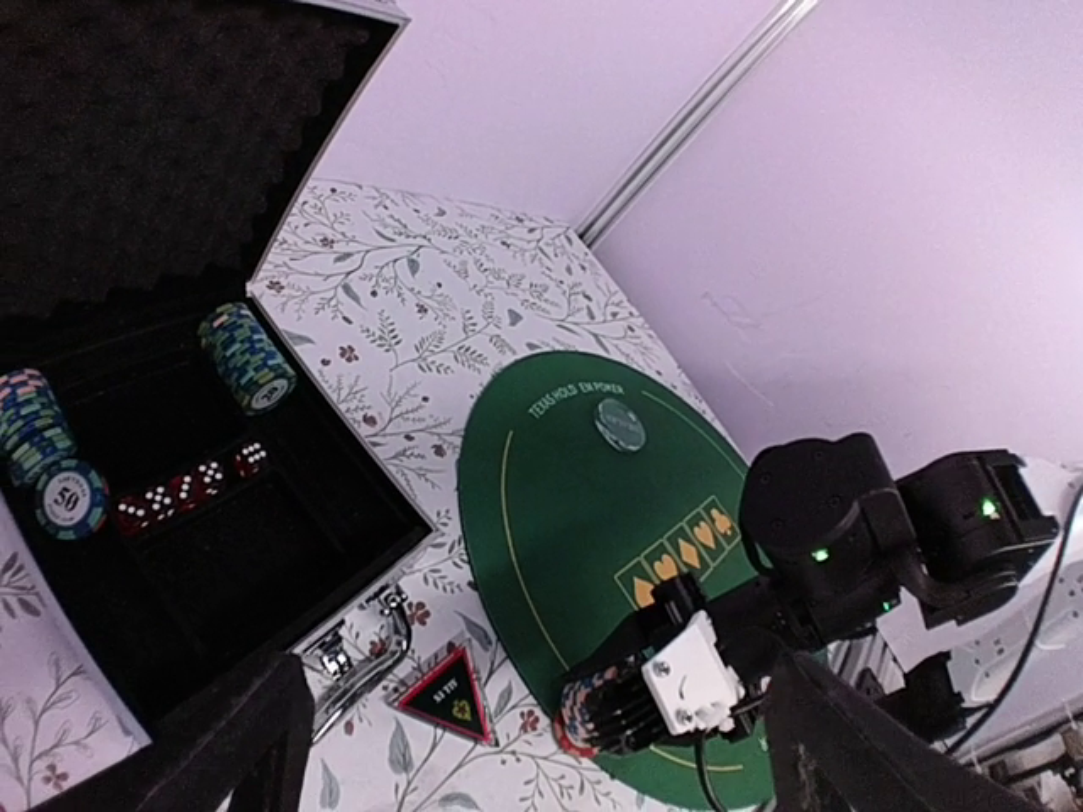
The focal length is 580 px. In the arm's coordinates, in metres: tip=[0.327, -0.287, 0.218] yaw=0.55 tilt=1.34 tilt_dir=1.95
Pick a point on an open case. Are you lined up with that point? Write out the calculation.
Open case: at (254, 560)
Where the gripper would land if it went straight down: (270, 784)
Gap right in the image ≈ -0.038 m
Gap up in the image ≈ 0.109 m
Image right, in the arm's axes = (cos(yaw), sin(yaw)) = (cos(0.55), sin(0.55)) = (0.853, 0.523)
Image up, in the arm's axes = (-sin(yaw), cos(yaw)) = (-0.523, 0.853)
Move = gap right × image right + gap up × image up = -0.038 × (0.853, 0.523) + 0.109 × (-0.523, 0.853) = (-0.089, 0.073) m
Target = tip + move = (0.327, -0.287) + (-0.089, 0.073) = (0.238, -0.214) m
Distance to move = √((-0.089)² + 0.073²) = 0.115 m
Lined up (within 0.02 m)? 0.115 ≥ 0.02, so no
